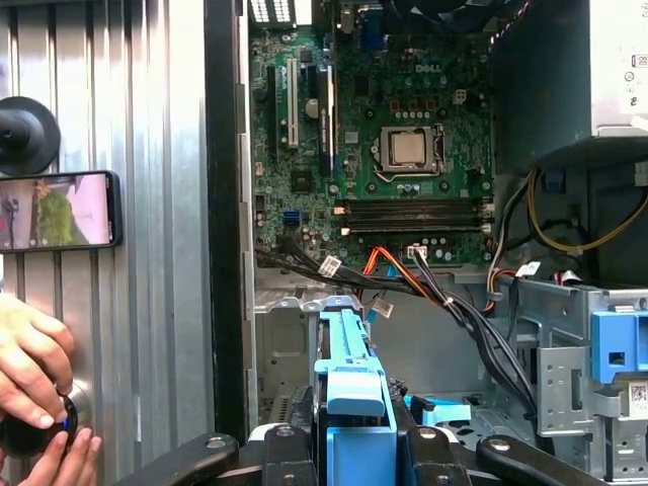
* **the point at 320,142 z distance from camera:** 341 mm
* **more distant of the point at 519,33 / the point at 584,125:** The point at 519,33
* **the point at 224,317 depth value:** 250 mm
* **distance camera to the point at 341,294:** 344 mm
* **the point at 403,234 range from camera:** 404 mm
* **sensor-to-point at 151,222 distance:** 420 mm
